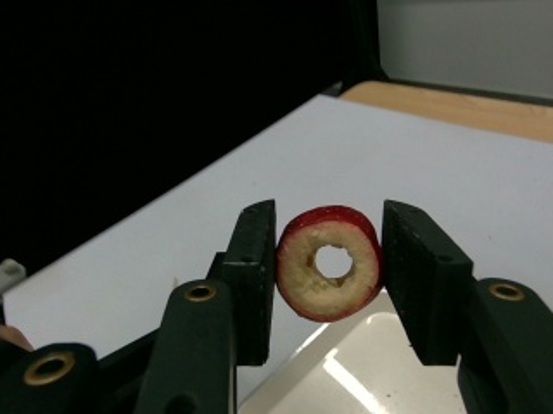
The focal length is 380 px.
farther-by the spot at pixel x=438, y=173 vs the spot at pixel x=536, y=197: 0.066 m
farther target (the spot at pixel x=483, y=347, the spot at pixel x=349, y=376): the spot at pixel x=349, y=376
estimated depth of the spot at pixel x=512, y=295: 0.066 m
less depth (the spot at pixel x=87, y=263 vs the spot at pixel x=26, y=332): the spot at pixel x=26, y=332
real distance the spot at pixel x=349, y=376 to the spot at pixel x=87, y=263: 0.345 m
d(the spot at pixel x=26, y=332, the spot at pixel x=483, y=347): 0.446 m
